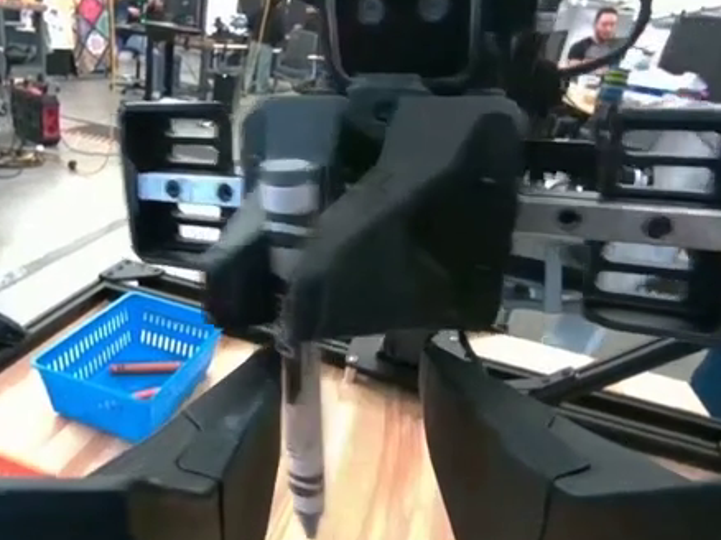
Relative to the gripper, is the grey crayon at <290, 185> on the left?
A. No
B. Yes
B
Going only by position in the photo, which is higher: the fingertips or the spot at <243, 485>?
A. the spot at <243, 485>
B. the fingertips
B
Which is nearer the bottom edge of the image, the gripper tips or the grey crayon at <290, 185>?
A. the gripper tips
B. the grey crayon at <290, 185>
A
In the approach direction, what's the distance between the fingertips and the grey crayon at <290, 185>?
7 millimeters
